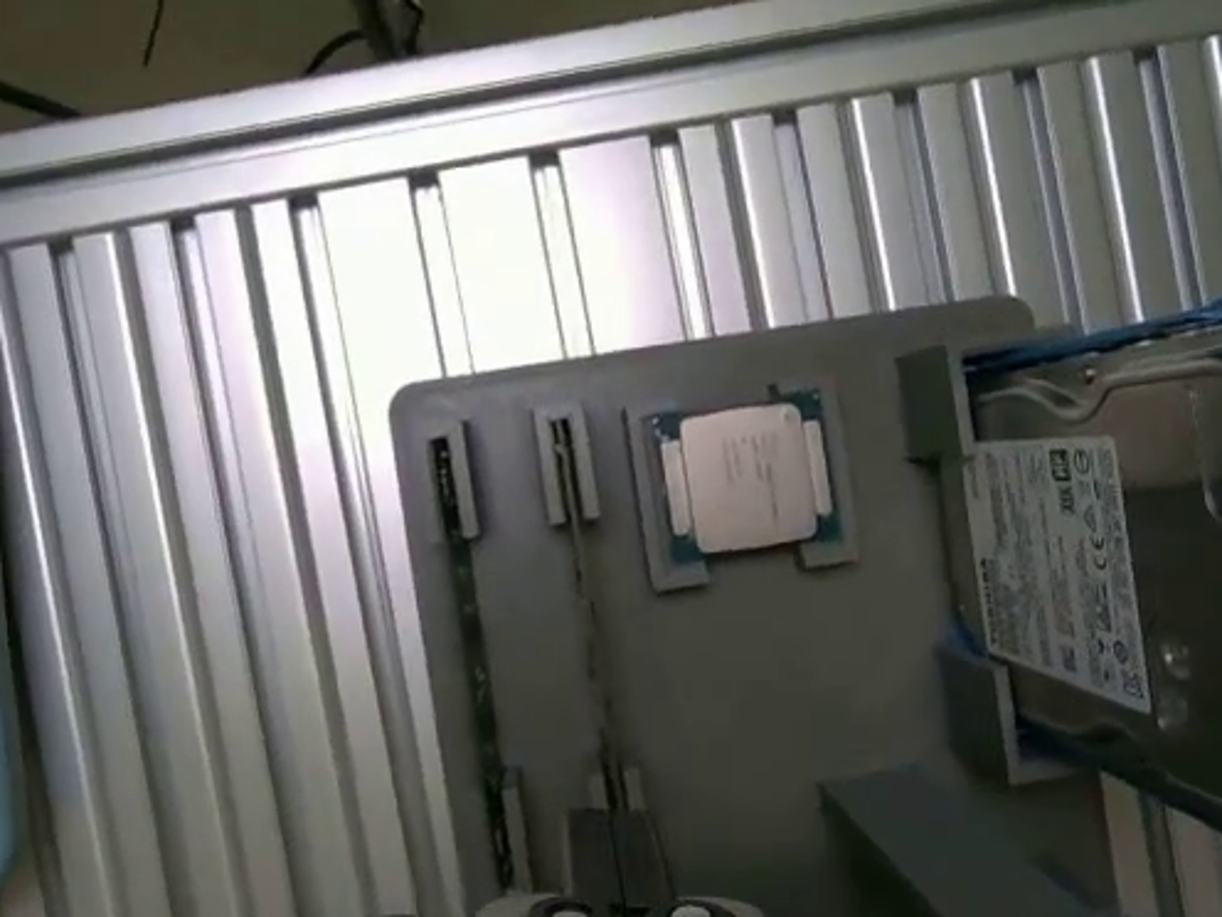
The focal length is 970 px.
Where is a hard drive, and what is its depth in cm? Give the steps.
Location: (1127, 587)
Edges: (1143, 341), (1143, 785)
Apparent size = 785 − 341 = 444 px
Real size ≈ 10.1 cm
Depth = focal length × real size ÷ apparent size = 970 × 10.1 ÷ 444 = 22.1 cm
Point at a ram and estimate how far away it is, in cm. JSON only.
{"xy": [585, 615], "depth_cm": 30.6}
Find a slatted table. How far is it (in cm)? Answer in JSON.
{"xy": [291, 366], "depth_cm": 31.5}
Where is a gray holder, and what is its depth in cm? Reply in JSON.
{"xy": [732, 713], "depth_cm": 30.7}
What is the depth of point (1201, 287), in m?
0.317
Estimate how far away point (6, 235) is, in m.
0.312
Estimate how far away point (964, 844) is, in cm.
24.1
